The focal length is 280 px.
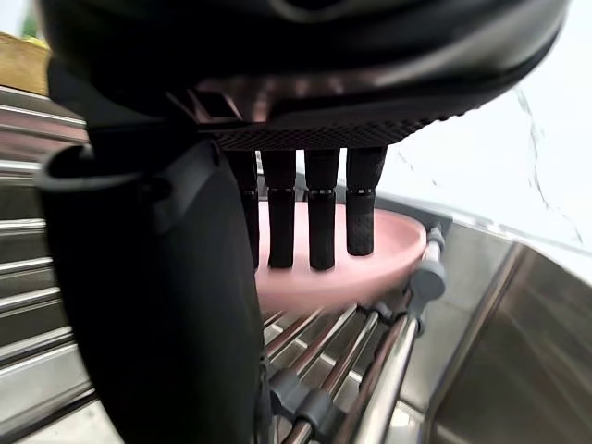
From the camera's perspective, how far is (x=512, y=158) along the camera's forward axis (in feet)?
1.190

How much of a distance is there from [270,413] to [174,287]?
0.049 metres

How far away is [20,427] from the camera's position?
12.2 centimetres

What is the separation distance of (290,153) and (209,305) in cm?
7.9

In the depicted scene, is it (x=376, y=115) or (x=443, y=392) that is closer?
(x=376, y=115)

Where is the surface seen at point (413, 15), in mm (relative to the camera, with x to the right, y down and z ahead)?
(17, -31, 41)

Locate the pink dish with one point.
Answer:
(393, 245)

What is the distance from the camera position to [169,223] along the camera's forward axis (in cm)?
4.2

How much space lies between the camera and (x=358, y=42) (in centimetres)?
4.5

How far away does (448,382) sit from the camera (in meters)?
0.277

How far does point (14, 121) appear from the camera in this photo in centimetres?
19.3

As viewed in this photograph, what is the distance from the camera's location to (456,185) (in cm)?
39.5

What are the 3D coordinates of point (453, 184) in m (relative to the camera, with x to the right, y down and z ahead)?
(0.217, -0.058, 0.396)

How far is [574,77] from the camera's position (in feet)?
1.073

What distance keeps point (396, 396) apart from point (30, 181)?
0.279 meters

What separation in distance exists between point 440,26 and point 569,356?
201mm

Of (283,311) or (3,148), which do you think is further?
(3,148)

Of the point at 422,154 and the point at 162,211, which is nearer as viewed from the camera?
the point at 162,211
